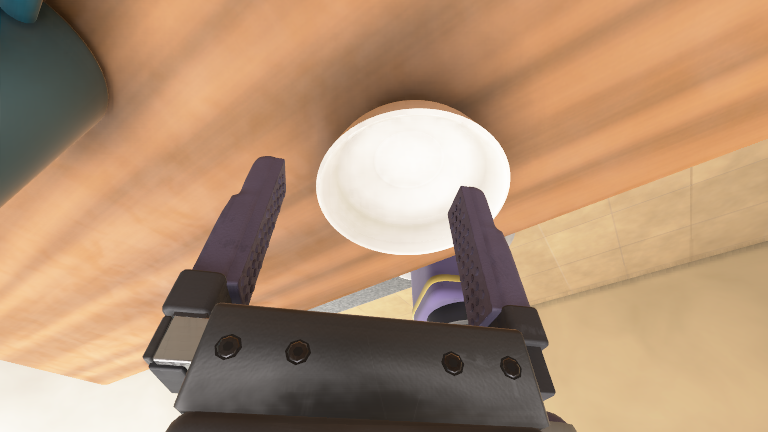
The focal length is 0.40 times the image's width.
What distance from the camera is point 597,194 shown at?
0.239 meters

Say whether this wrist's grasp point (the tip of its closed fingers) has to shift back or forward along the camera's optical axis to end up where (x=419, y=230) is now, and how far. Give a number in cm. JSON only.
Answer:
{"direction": "forward", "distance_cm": 9.9}

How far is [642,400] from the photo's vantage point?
4.968 feet

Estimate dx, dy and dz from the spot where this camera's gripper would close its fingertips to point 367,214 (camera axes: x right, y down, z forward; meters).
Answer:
(-0.007, 0.010, 0.095)

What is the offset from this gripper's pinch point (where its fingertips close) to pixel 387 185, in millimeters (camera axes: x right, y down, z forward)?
(7, -10, 93)

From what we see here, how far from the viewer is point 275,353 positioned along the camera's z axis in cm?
6.1

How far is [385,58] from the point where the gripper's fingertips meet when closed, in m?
0.083

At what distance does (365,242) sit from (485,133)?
0.105 meters

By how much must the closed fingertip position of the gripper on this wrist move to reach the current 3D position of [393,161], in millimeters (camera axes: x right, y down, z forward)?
(11, -24, 80)

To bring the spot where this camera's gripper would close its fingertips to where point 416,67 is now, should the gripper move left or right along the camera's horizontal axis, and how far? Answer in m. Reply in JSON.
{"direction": "right", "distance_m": 0.022}

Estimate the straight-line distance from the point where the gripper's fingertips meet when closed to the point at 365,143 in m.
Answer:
0.073

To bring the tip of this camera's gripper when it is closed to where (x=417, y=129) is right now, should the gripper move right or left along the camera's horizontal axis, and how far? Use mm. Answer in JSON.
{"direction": "right", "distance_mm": 25}

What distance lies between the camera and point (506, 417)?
6.1 centimetres

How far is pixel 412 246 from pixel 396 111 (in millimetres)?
104

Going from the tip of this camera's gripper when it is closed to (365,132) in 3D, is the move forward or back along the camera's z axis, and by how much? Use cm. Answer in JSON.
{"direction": "forward", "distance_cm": 5.7}

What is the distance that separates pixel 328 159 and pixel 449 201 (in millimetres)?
96

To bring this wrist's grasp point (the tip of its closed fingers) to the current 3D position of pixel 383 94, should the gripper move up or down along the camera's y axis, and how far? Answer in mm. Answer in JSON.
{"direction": "up", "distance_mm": 59}

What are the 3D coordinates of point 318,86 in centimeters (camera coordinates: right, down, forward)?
(-3.7, -7.4, 18.1)

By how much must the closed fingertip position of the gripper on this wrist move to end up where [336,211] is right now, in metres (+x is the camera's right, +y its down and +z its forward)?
(-0.025, 0.009, 0.072)

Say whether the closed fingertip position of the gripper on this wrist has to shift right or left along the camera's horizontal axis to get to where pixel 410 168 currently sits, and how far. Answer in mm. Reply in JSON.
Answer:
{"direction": "right", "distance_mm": 22}
